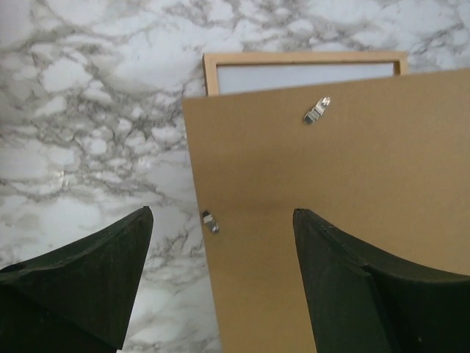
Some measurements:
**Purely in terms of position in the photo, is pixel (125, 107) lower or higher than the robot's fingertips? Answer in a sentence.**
Pixel (125, 107) is higher in the photo.

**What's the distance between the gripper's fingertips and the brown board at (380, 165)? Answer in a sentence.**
The gap from the gripper tips to the brown board at (380, 165) is around 14.1 cm.

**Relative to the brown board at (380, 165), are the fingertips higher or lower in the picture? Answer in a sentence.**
The fingertips are lower in the picture.

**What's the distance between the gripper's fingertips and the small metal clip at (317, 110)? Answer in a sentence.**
The gap from the gripper tips to the small metal clip at (317, 110) is around 11.1 cm.

